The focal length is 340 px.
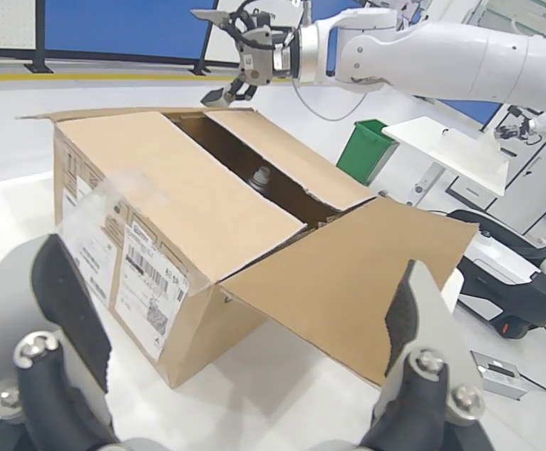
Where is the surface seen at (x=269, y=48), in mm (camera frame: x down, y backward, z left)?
(-238, -469, 6)

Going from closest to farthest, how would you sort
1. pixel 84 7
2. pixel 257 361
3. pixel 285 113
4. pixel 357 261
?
pixel 357 261 < pixel 257 361 < pixel 84 7 < pixel 285 113

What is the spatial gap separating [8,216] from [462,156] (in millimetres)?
1824

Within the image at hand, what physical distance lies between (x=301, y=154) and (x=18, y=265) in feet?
1.380

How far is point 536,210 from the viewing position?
2934mm

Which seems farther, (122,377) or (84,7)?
(84,7)

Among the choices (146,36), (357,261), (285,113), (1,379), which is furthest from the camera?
(285,113)

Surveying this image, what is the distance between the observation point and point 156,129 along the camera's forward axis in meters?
0.359

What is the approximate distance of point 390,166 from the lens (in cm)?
309.8

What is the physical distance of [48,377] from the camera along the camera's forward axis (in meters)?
0.065

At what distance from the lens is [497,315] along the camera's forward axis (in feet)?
5.745

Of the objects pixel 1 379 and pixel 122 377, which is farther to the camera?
pixel 122 377

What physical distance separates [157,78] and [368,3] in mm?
3611

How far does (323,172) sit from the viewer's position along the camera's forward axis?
0.456 m

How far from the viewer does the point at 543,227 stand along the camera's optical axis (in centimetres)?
333.1

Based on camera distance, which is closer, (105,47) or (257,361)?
(257,361)

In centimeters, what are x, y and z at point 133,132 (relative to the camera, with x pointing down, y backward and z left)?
(-9.6, -34.0, 14.2)

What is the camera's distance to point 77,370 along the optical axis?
0.242 ft

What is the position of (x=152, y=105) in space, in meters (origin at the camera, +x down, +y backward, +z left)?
(-0.861, -2.393, 0.853)

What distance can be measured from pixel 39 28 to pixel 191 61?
136.3 centimetres

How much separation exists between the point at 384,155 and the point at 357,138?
188 mm

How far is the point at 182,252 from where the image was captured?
0.247 m

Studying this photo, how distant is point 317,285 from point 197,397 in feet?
0.615
